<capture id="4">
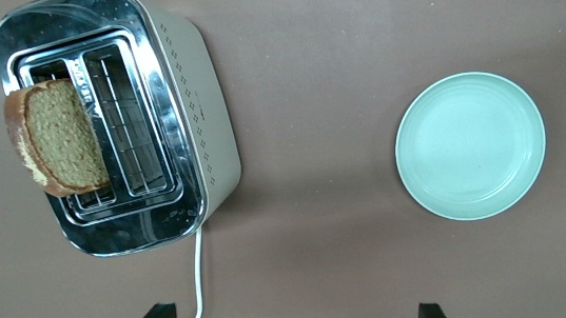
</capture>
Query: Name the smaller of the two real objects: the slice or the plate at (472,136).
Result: The slice
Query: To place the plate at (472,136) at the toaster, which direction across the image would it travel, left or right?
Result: Left
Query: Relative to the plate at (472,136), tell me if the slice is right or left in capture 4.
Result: Left
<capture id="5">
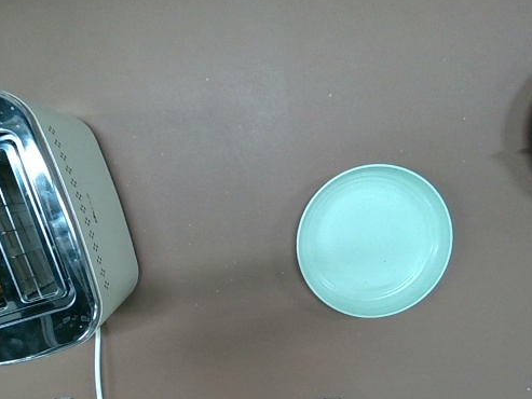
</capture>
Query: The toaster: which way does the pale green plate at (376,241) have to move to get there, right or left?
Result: Left
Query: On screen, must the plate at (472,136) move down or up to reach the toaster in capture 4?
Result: Up
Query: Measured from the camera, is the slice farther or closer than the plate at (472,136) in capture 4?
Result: Closer
